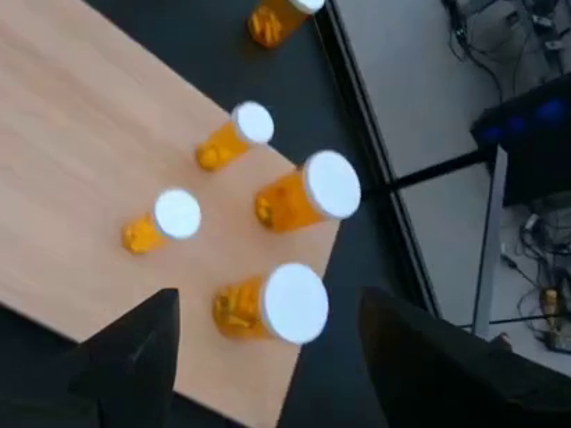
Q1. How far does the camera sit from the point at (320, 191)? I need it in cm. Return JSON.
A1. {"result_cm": 29}

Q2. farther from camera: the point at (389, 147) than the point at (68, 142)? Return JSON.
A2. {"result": true}

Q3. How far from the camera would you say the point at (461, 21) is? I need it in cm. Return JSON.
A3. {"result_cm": 267}

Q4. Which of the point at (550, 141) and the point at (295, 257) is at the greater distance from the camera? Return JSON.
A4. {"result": "point at (550, 141)"}

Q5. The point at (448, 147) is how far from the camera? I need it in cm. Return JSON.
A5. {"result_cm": 227}

